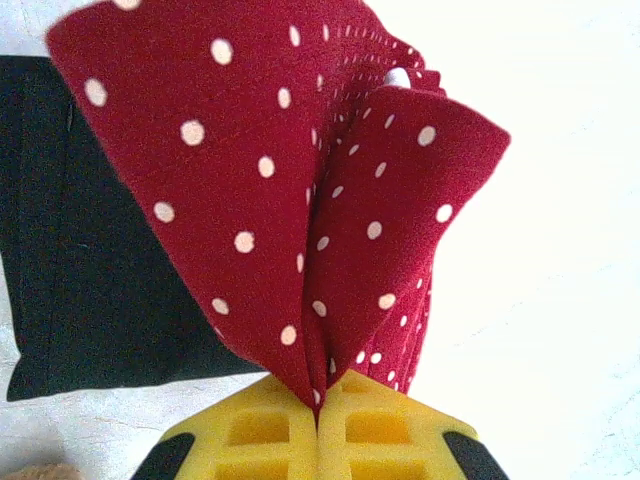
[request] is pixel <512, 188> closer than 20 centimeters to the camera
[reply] no
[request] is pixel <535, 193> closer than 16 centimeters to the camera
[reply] no
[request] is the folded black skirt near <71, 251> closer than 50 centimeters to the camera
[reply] yes
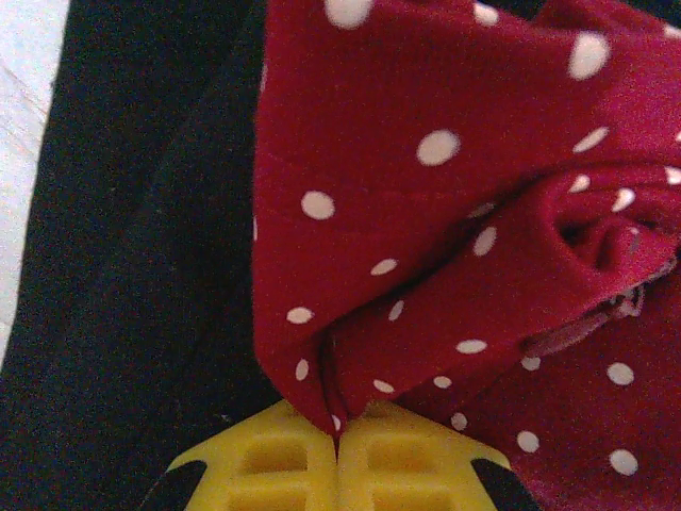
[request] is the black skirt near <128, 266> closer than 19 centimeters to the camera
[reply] yes
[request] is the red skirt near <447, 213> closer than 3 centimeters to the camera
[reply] no
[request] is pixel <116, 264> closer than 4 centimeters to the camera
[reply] no
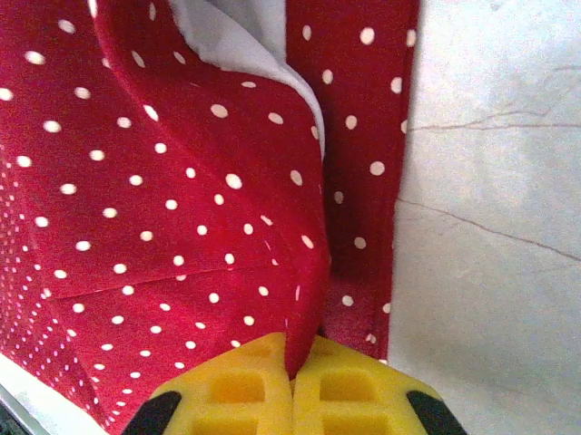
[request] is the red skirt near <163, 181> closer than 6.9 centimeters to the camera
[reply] no
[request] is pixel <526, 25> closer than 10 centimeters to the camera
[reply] yes
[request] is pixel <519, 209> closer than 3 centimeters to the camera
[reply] no
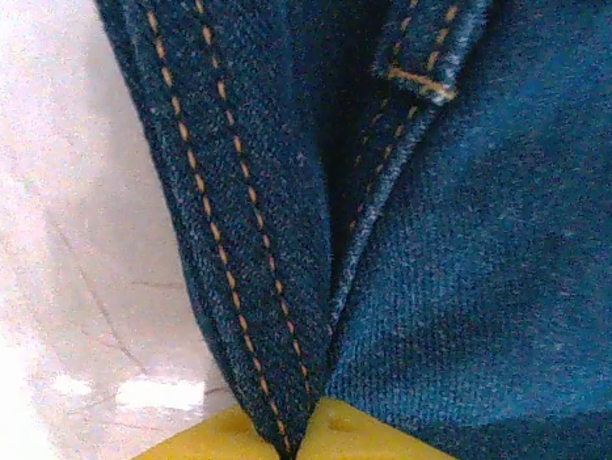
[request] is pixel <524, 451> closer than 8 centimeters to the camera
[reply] no
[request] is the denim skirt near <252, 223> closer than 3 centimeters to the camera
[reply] no
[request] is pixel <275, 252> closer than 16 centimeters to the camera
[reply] yes
